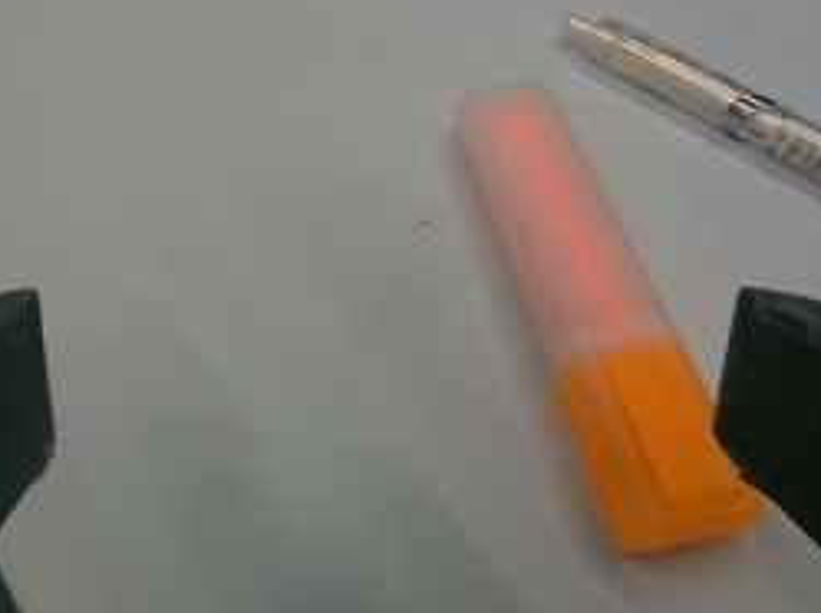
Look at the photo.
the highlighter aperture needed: 0.03 metres
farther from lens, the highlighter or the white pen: The white pen
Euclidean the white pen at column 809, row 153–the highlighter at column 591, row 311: 0.08 metres
